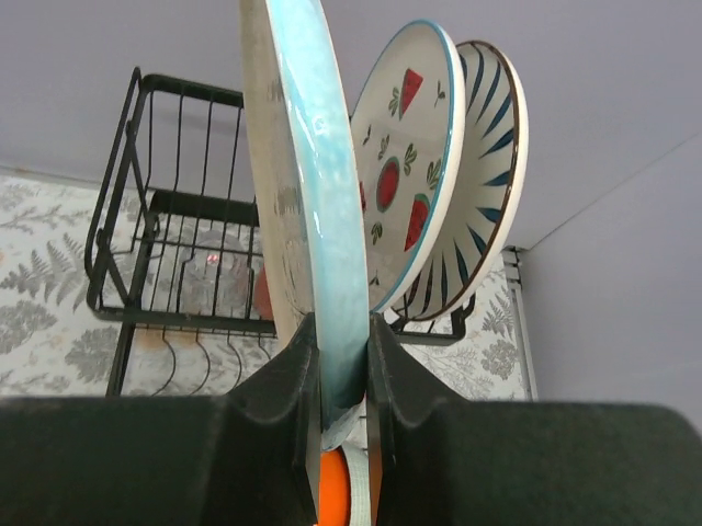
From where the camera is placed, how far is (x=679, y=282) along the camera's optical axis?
48.3cm

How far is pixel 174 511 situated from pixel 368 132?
37.0 cm

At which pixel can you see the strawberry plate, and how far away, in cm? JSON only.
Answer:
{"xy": [400, 164], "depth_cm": 30.3}

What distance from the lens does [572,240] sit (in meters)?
0.644

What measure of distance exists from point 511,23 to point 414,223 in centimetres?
24.1

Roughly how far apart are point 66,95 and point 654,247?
0.683 m

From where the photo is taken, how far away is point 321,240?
0.106 m

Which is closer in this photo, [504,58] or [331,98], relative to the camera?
[331,98]

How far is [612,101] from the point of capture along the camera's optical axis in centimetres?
44.8

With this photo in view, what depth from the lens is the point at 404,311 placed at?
1.074ft

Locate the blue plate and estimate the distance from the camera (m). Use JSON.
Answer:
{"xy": [313, 164], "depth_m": 0.102}

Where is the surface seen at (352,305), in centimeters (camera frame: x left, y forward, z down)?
(0.0, 11.4, 1.0)

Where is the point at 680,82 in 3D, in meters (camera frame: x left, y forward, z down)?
(-0.328, 0.425, -0.185)

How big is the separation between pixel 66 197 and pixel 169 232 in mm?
130

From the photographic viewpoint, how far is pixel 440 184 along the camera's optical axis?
0.713 ft

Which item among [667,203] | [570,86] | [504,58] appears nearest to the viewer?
[504,58]

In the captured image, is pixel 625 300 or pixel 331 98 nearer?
pixel 331 98

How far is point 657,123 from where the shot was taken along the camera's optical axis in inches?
18.63

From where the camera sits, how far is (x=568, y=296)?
63.3cm
